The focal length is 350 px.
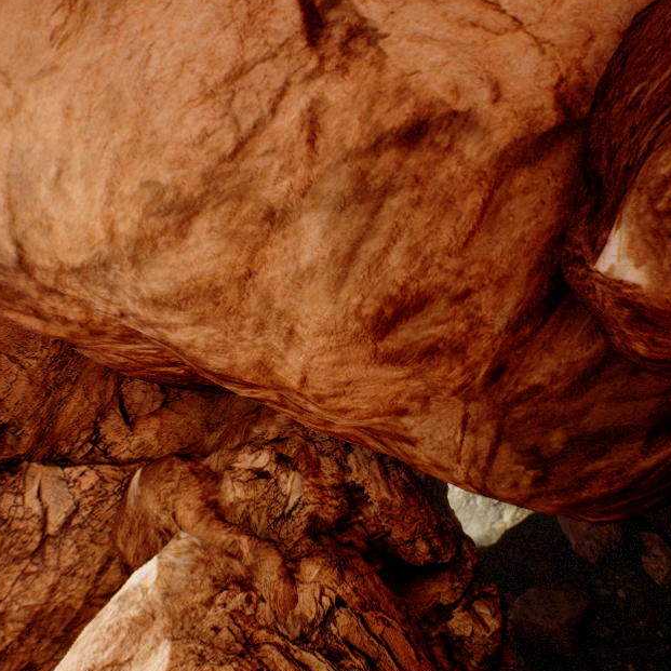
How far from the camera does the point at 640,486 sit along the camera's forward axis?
784 centimetres

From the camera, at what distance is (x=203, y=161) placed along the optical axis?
554cm

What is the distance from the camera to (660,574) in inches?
729

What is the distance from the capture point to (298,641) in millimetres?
9121

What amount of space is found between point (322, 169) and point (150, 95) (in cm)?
295

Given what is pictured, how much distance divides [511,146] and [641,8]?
322cm

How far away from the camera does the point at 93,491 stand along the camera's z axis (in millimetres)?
14093

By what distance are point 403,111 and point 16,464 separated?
61.3ft

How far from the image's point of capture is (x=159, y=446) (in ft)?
51.3

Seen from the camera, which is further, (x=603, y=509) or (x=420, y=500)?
(x=420, y=500)

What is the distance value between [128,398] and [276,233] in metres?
15.3

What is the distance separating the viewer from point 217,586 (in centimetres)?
954

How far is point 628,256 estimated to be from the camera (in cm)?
445

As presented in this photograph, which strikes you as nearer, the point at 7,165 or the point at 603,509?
the point at 7,165

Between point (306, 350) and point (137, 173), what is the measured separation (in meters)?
4.06

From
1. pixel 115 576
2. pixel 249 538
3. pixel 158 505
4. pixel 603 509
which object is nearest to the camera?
pixel 603 509

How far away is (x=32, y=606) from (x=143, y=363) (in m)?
8.63

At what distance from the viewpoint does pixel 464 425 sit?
7.77 metres

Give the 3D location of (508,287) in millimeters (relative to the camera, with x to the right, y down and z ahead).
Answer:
(3011, -829, 6008)

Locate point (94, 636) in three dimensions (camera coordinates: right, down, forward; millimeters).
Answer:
(-5937, 7429, 8595)

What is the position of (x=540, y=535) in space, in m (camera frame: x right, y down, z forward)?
(15.49, 15.07, 26.17)

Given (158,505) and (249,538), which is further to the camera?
(158,505)

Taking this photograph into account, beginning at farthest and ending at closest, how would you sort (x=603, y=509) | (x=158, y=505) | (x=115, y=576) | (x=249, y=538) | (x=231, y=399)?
(x=231, y=399)
(x=115, y=576)
(x=158, y=505)
(x=249, y=538)
(x=603, y=509)
